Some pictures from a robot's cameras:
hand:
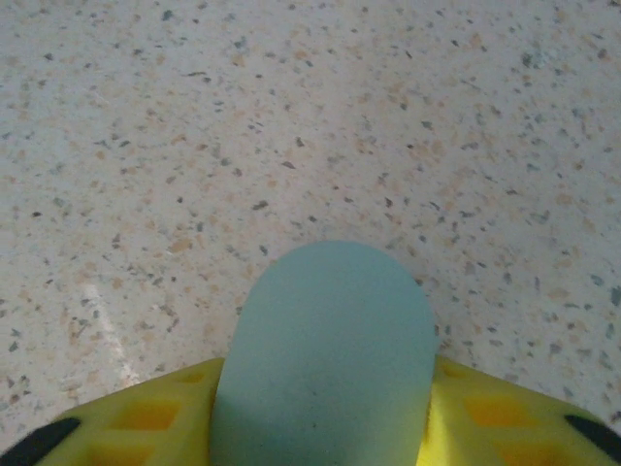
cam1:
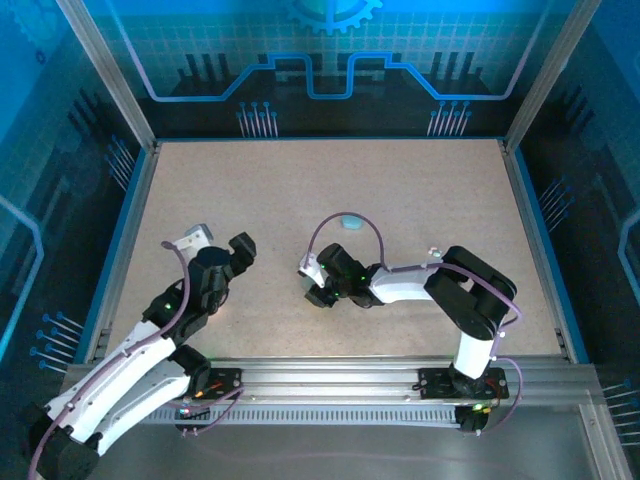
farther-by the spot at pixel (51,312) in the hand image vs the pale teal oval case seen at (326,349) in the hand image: 0.029 metres
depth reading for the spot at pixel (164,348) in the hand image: 0.099 metres
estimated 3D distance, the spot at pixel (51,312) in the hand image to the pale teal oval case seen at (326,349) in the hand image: 0.079 metres
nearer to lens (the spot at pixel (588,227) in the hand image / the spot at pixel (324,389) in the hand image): the spot at pixel (324,389) in the hand image
